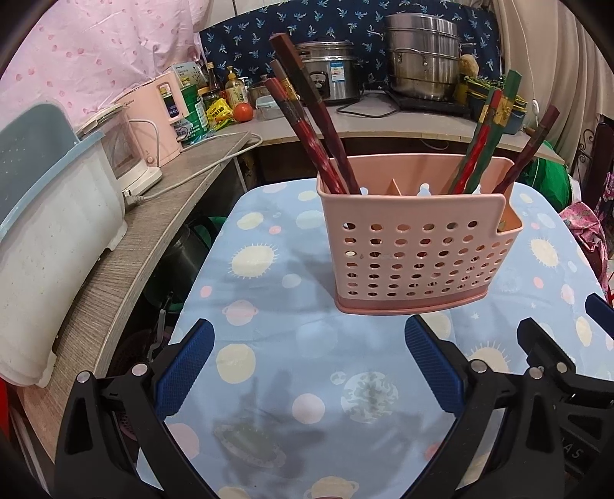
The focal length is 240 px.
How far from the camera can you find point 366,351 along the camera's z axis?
209mm

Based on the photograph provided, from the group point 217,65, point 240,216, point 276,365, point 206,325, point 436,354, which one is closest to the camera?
point 436,354

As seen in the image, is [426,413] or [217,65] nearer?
[426,413]

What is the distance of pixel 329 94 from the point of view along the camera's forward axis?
0.70 m

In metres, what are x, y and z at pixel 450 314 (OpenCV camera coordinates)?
(0.154, 0.070, 0.215)

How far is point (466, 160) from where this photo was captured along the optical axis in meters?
0.16

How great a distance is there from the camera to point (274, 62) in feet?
0.44

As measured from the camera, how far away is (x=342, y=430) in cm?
15.9

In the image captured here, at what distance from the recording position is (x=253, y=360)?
0.22m

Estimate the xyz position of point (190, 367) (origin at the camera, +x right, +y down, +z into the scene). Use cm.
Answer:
(-4.8, 4.9, 8.0)

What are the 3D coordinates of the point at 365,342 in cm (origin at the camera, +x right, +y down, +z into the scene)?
(5.7, 9.3, 21.5)

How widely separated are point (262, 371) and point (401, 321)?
0.15 metres

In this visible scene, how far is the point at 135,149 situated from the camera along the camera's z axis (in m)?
0.43

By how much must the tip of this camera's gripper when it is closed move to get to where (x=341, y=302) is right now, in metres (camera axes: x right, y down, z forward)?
(0.036, 0.022, 0.113)

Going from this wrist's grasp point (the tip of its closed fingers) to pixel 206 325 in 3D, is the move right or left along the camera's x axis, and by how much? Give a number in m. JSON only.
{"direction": "left", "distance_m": 0.047}

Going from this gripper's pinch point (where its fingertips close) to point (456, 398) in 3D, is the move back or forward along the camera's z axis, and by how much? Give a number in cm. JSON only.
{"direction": "back", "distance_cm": 7.7}

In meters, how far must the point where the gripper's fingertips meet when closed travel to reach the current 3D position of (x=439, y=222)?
0.11

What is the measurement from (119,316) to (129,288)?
4.0cm

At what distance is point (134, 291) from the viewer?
0.761ft

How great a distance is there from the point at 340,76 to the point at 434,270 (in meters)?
0.78

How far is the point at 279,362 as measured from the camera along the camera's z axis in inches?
8.49

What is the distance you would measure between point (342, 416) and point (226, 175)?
0.62 m

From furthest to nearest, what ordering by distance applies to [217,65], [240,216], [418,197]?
[217,65] → [240,216] → [418,197]

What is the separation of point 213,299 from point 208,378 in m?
0.10

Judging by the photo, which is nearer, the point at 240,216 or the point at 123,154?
the point at 240,216

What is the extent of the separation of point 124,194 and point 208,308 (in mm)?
317

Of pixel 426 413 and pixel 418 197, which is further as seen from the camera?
pixel 426 413
